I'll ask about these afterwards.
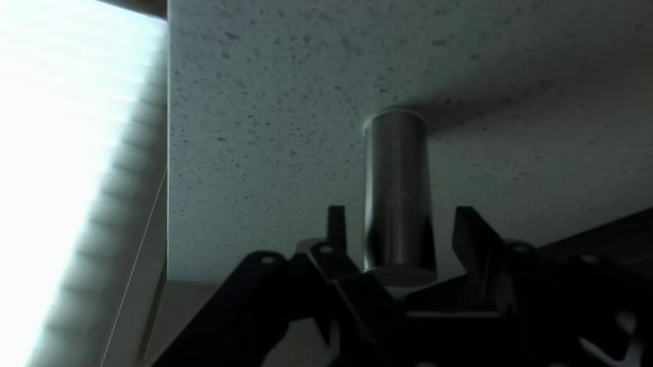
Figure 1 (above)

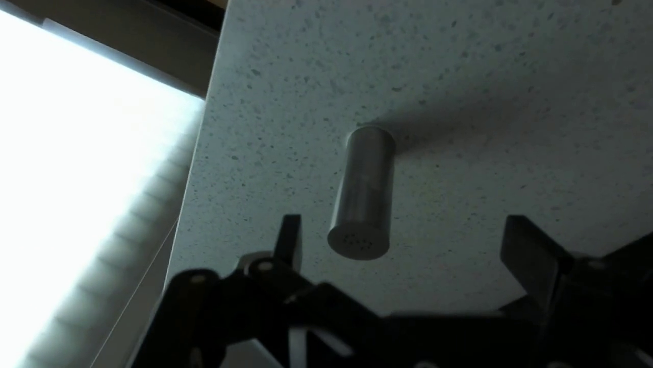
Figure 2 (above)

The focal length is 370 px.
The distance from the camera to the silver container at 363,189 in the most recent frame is 7.8 inches.
